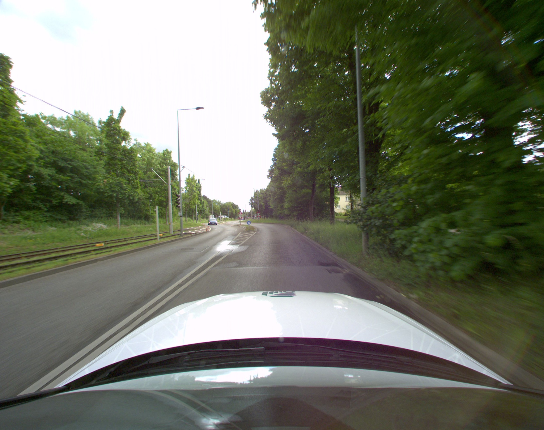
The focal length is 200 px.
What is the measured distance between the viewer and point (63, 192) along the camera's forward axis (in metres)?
20.9

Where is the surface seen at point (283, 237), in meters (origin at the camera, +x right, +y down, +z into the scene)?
(0.48, 1.50, 13.03)

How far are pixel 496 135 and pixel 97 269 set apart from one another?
987cm

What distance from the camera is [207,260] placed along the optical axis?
696 centimetres

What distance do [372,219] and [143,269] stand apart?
656 cm

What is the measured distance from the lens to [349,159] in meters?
8.70

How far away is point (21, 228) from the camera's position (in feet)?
55.2

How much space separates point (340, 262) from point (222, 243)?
279 inches

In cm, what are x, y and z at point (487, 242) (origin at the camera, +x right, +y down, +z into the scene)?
(366, 49, 352)

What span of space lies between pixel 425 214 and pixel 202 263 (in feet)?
20.2

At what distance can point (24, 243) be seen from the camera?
492 inches

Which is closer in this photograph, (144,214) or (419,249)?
(419,249)

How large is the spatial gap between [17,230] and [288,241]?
71.5 ft

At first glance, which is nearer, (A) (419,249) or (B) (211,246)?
(A) (419,249)

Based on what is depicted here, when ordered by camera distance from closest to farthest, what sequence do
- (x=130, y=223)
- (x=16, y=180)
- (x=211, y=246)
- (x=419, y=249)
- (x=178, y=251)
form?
(x=419, y=249), (x=178, y=251), (x=211, y=246), (x=16, y=180), (x=130, y=223)

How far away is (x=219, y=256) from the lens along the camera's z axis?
7595mm

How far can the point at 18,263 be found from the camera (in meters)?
8.05

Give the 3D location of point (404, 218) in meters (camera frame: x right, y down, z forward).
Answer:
(3.40, 0.11, 5.39)

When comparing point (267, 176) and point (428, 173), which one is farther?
point (267, 176)

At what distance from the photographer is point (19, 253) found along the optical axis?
1130 cm

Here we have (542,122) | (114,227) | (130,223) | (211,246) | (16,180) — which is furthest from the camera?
(130,223)

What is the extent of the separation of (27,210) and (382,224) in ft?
94.0

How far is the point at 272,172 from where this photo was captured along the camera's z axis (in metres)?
37.9
